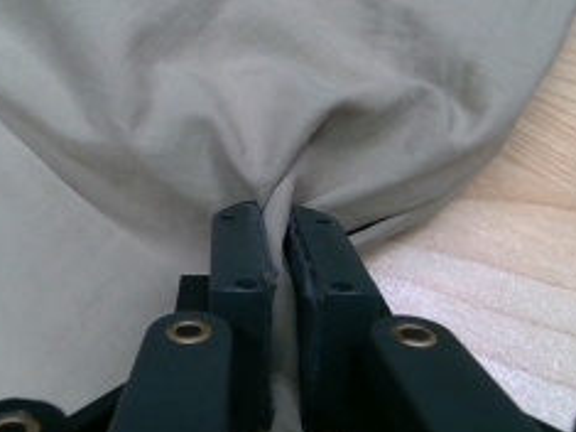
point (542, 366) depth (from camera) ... 5in
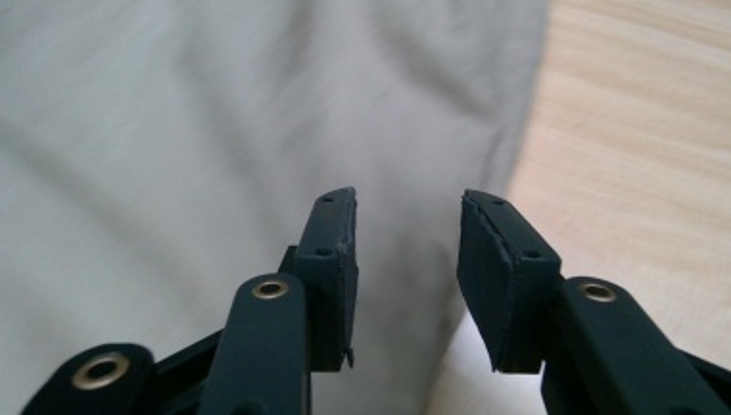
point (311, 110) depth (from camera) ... 7in
